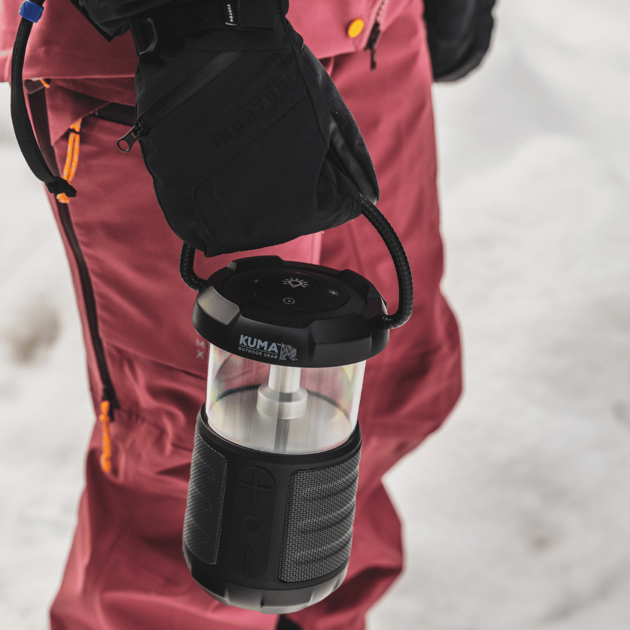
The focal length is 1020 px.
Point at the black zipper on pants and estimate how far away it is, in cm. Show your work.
Location: (88, 308)
Edge pixels: (64, 205), (113, 418)
Size in the image = sqrt((113 - 64)^2 + (418 - 205)^2) = 219 px
Real size: about 14.8 cm
Depth = focal length * real size / size in the image = 1020 * 14.8 / 219 = 68.9 cm
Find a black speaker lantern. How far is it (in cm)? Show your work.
Location: (279, 430)
Edge pixels: (259, 609), (297, 264)
Size in the image = sqrt((297 - 259)^2 + (609 - 264)^2) = 347 px
Real size: about 18.8 cm
Depth = focal length * real size / size in the image = 1020 * 18.8 / 347 = 55.3 cm
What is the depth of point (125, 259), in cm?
65.3
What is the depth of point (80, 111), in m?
0.60
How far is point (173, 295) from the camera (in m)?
0.65
